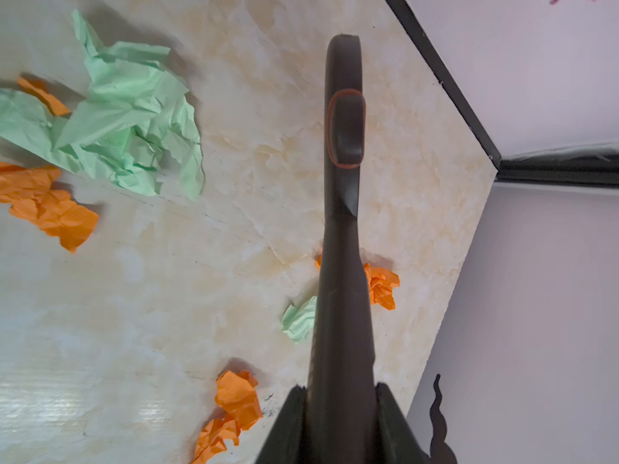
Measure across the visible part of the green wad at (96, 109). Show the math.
True span ≈ 7.9 cm
Edge pixels: (71, 172), (124, 41)
Apparent span = √((124 − 71)² + (172 − 41)²) = 141 px
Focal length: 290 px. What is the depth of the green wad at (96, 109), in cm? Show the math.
Depth = focal length × true span / apparent span = 290 × 7.9 / 141 = 16.2 cm
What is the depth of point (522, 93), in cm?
40.0
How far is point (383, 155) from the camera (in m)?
0.332
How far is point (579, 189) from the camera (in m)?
0.465
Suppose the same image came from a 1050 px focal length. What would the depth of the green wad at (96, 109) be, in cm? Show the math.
Depth = focal length × true span / apparent span = 1050 × 7.9 / 141 = 58.8 cm
